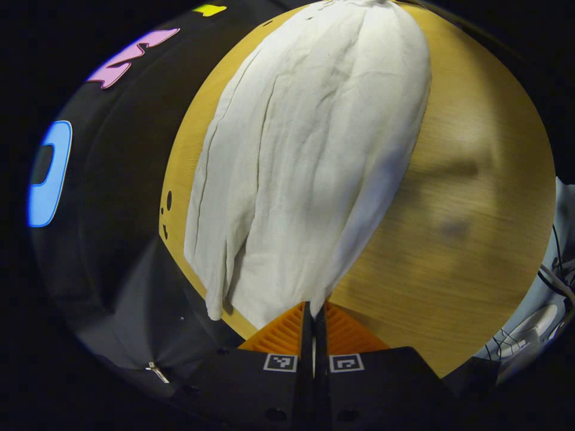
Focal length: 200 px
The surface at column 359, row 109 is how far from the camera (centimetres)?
10.7

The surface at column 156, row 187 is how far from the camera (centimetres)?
53.7

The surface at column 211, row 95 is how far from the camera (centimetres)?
37.6

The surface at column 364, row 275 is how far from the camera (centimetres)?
11.5

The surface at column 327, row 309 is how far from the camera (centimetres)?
11.9

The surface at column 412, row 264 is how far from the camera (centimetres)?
9.4

